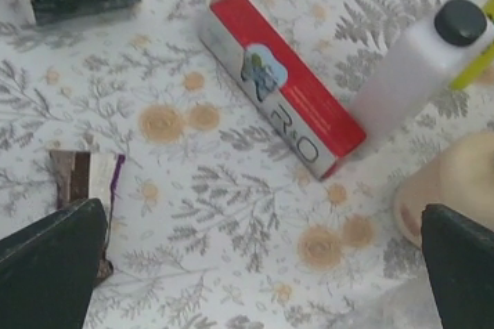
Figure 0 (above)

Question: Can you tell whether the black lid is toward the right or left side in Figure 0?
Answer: right

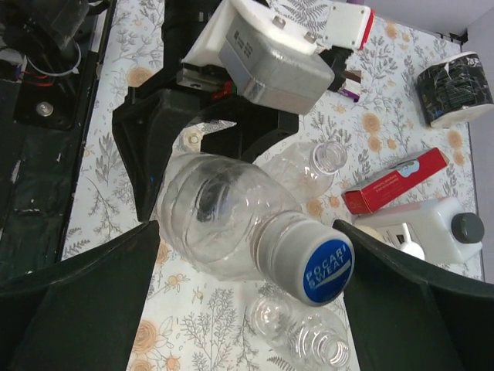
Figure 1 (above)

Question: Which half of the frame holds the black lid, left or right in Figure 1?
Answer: right

